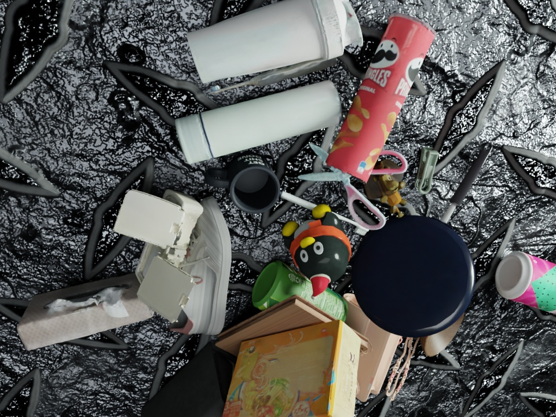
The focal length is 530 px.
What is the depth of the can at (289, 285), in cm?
87.1
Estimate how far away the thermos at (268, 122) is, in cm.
75.6
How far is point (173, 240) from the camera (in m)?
0.654
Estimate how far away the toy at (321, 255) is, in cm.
82.8
